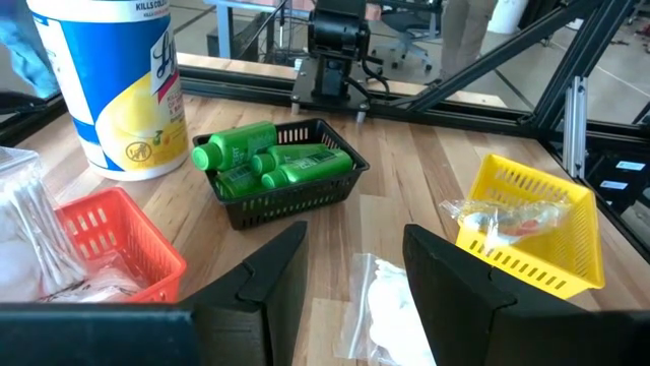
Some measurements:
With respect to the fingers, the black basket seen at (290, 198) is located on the left.
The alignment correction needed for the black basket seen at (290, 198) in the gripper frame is 4.6 centimeters left and 6.5 centimeters down.
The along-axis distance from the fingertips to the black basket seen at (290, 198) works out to 19.9 centimeters.
